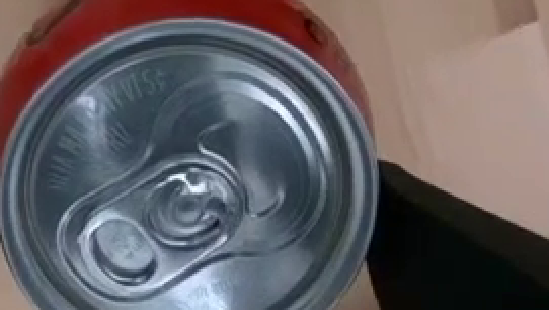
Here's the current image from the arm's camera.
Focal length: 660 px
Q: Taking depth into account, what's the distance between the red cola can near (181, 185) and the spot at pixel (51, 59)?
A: 26 mm.
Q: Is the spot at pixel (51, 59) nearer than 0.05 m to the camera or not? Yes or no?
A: No.
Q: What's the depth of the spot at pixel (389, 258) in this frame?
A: 103 mm.
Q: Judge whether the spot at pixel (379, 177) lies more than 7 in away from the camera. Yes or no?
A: No.
